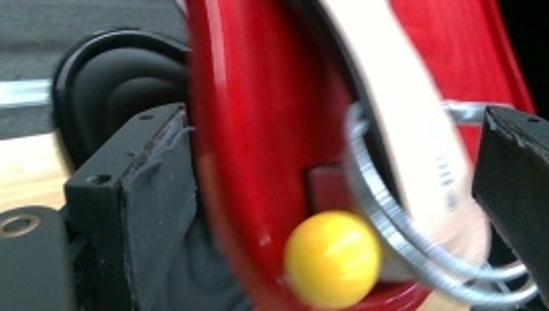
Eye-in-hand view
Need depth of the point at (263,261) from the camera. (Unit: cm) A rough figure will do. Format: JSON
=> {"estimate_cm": 16}
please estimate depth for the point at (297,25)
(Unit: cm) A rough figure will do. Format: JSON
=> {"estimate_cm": 20}
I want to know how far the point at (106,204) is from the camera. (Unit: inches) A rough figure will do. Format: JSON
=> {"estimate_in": 3}
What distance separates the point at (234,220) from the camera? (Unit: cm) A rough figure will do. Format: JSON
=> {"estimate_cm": 16}
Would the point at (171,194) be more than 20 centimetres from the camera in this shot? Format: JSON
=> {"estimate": false}
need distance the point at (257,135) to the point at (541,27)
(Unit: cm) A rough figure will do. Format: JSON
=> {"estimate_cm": 116}
